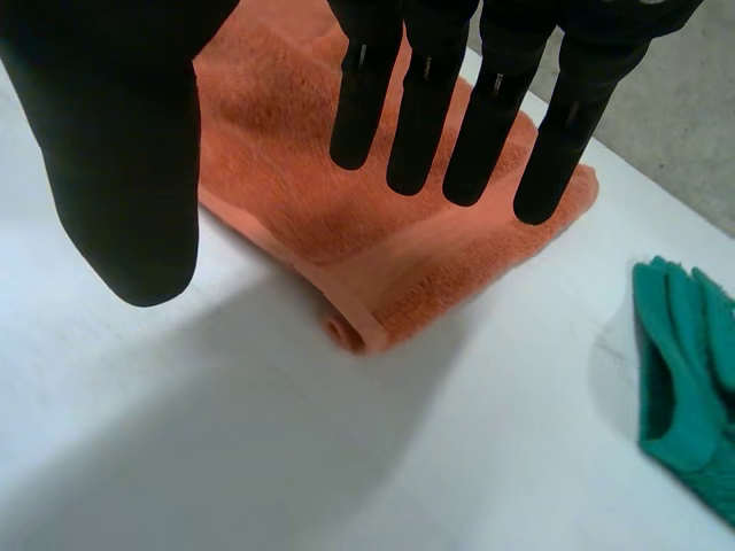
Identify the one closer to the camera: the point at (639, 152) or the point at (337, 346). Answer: point at (337, 346)
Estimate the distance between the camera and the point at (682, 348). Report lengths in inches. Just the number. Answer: 9.9
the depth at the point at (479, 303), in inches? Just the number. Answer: 9.4
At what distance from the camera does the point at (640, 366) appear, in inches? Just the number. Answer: 9.8
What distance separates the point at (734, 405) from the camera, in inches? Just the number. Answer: 9.1
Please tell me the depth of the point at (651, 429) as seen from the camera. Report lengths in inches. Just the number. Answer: 8.8
